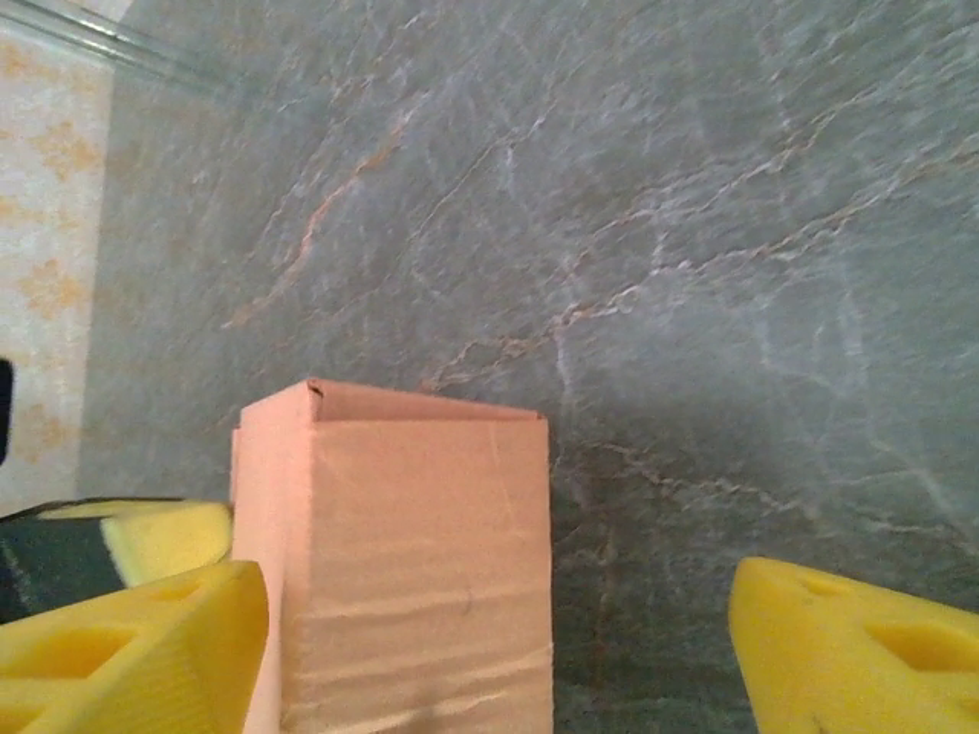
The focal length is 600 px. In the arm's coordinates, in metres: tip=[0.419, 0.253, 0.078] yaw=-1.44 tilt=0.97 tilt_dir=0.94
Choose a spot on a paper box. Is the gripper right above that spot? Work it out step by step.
Paper box: at (392, 513)
Where the gripper would land: (552, 575)
Error right in the image ≈ -0.012 m
Error up in the image ≈ 0.012 m
Image right, in the arm's axes = (cos(yaw), sin(yaw)) = (cos(-1.44), sin(-1.44)) = (0.130, -0.991)
Image up, in the arm's axes = (-sin(yaw), cos(yaw)) = (0.991, 0.130)
Move = error right × image right + error up × image up = -0.012 × (0.130, -0.991) + 0.012 × (0.991, 0.130) = (0.010, 0.013) m
Goal = tip + move = (0.419, 0.253) + (0.010, 0.013) = (0.429, 0.266) m
Distance to move = √(0.010² + 0.013²) = 0.016 m
Lined up (within 0.02 m)? 0.016 < 0.02, so yes
